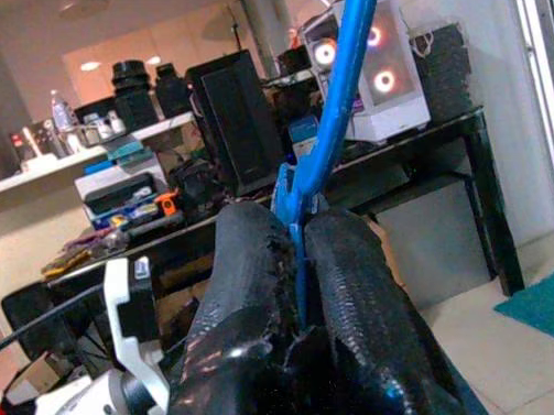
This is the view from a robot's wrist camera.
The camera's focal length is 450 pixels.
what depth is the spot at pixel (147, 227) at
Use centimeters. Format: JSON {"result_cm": 133.9}
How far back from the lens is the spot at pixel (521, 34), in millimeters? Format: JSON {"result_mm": 1548}
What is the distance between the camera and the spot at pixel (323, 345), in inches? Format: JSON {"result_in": 2.5}
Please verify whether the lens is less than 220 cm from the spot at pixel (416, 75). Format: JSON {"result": true}
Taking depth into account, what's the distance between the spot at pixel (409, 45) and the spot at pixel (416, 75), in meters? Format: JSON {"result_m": 0.094}
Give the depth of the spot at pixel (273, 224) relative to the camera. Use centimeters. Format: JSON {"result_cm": 8.2}
